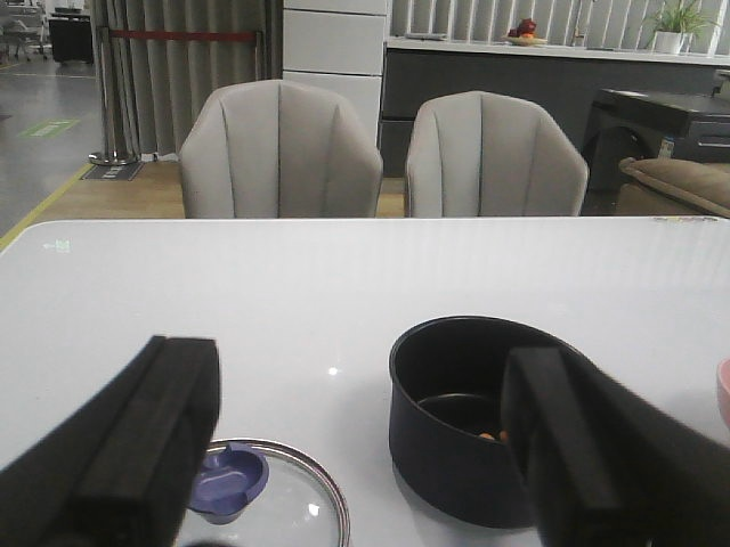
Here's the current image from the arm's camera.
* **camera-to-spot at (164, 364) distance:** 9.7 cm
* **est. distance the spot at (668, 111) to the spot at (414, 170):** 121.8 cm
* **3D dist the spot at (405, 340) to the spot at (475, 484):** 13.1 cm
* **measured depth of the spot at (405, 340):** 47.9 cm
